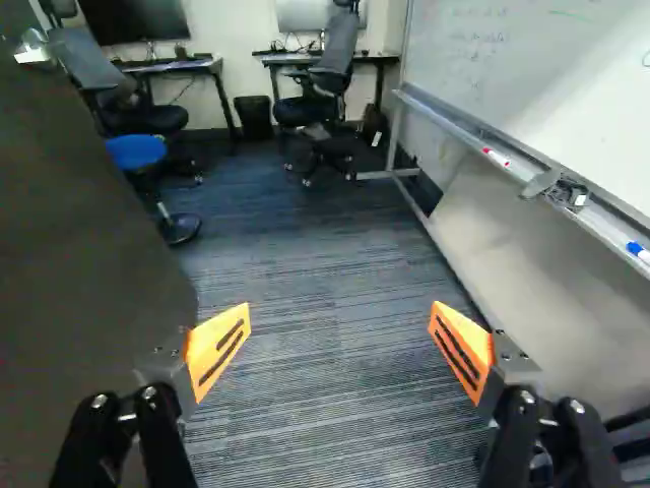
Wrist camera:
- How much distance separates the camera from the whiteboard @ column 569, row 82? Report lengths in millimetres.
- 594 mm.
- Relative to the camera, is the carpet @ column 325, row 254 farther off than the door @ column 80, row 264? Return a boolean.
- True
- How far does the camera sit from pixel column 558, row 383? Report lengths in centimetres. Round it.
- 83 cm.
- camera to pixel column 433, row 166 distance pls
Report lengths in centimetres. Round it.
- 184 cm.
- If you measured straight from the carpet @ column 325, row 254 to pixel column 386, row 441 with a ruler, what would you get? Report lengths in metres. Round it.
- 0.93 m.
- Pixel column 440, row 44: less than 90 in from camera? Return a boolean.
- True
